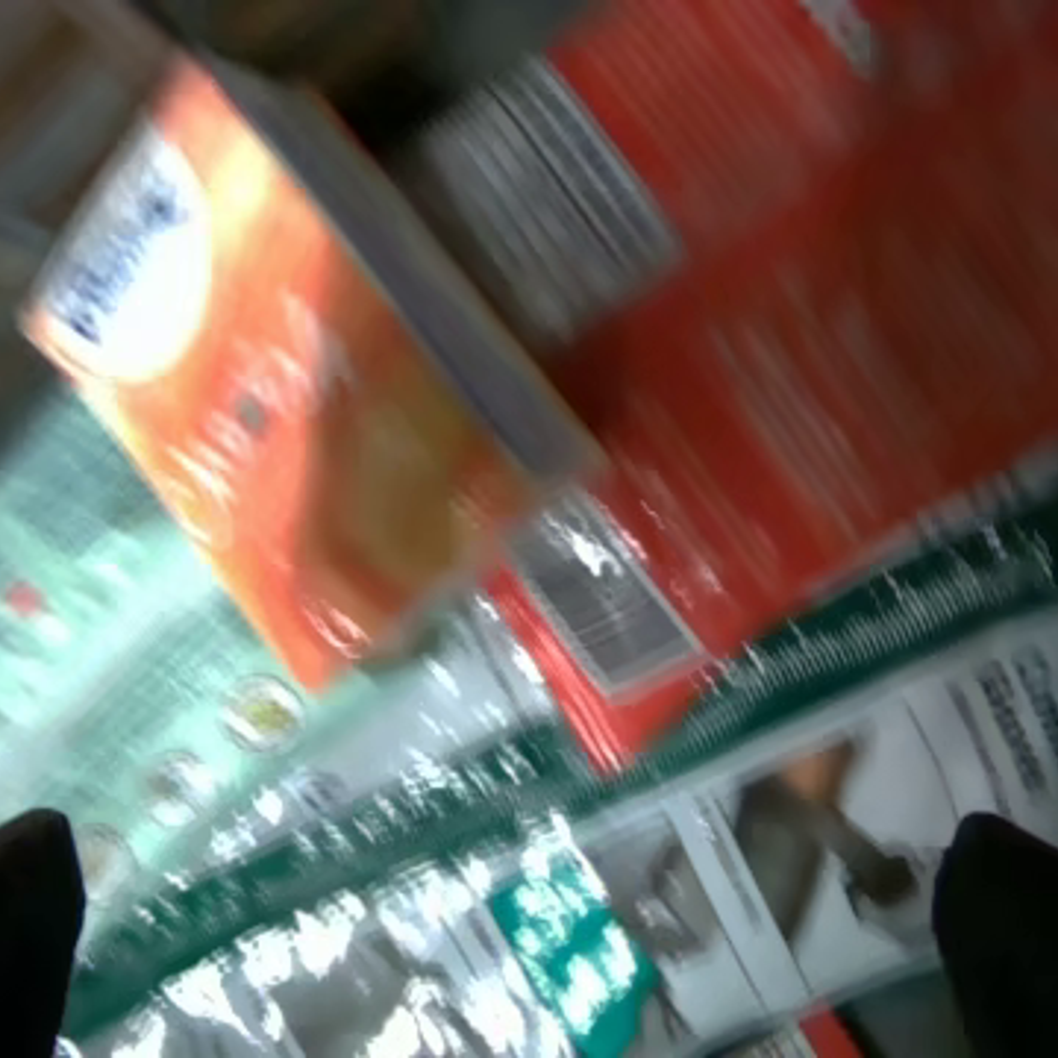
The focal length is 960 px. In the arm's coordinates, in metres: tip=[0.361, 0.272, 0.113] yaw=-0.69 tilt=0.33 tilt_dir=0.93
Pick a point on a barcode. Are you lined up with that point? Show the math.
Barcode: at (601, 603)
Spot straight below the gripper: (502, 664)
Gap right in the image ≈ 0.016 m
Gap up in the image ≈ 0.014 m
Image right, in the arm's axes = (cos(yaw), sin(yaw)) = (cos(-0.69), sin(-0.69)) = (0.771, -0.637)
Image up, in the arm's axes = (-sin(yaw), cos(yaw)) = (0.637, 0.771)
Move = gap right × image right + gap up × image up = 0.016 × (0.771, -0.637) + 0.014 × (0.637, 0.771) = (0.021, 0.001) m
New position = tip + move = (0.361, 0.272) + (0.021, 0.001) = (0.382, 0.273) m
Length of the move = √(0.021² + 0.001²) = 0.021 m
Lined up (within 0.02 m)? 0.021 ≥ 0.02, so no
